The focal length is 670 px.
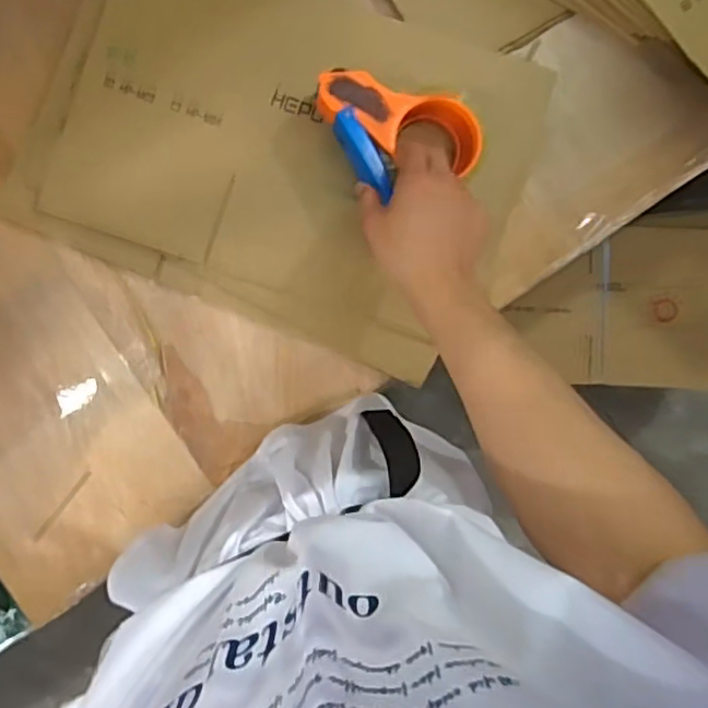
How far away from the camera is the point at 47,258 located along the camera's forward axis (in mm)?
609

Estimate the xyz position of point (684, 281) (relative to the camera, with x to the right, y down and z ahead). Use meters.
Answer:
(0.575, -0.137, 1.263)

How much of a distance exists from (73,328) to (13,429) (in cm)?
11.6

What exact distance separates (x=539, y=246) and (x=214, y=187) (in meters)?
0.325

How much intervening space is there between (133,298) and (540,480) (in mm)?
406

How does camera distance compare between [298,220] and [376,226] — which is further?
[298,220]

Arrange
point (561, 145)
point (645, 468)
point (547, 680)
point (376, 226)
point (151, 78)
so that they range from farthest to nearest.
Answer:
1. point (561, 145)
2. point (151, 78)
3. point (376, 226)
4. point (645, 468)
5. point (547, 680)

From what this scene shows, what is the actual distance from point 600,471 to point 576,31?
0.497 m

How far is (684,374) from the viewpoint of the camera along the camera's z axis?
1300mm

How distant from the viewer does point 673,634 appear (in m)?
0.291

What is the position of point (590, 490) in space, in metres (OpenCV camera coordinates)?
(0.127, 0.073, 0.398)

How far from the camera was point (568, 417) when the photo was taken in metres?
0.425

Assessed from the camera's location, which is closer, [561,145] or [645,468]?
[645,468]

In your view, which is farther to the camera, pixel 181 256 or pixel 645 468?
pixel 181 256

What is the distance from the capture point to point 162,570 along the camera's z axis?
1.557ft

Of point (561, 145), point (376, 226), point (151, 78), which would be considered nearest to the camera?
point (376, 226)

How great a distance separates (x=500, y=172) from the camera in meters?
0.659

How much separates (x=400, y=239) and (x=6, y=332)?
39.2 centimetres

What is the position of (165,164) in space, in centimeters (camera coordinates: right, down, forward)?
(-18.2, -18.3, 60.7)

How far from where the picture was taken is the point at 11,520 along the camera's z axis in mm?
626

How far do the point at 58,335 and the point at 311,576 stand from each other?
0.432 meters

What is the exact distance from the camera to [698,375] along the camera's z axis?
1.303m

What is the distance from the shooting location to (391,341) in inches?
25.89
